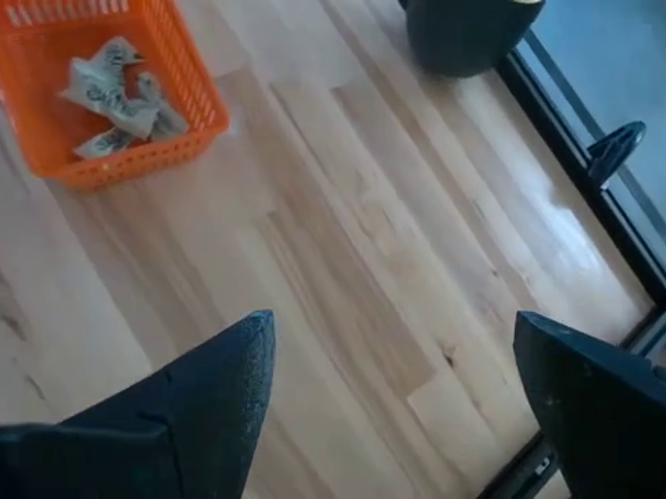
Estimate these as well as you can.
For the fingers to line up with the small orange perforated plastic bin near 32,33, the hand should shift 236 millimeters to the left.
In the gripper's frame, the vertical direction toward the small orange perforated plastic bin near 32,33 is up.
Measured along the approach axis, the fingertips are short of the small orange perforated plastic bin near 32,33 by 245 millimeters.
